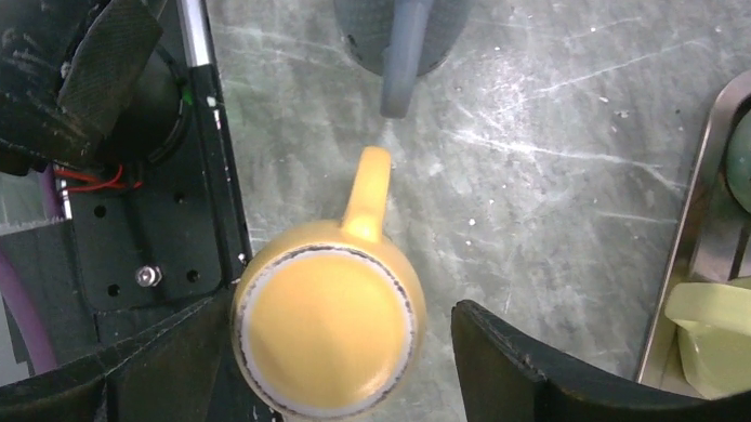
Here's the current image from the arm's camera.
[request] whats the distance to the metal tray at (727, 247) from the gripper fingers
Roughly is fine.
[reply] The metal tray at (727, 247) lies roughly 23 centimetres from the fingertips.
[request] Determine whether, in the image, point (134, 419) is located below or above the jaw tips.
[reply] In the image, point (134, 419) is below the jaw tips.
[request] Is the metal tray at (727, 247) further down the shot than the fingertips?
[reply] No.
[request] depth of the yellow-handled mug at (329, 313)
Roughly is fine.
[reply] The yellow-handled mug at (329, 313) has a depth from the camera of 14 centimetres.
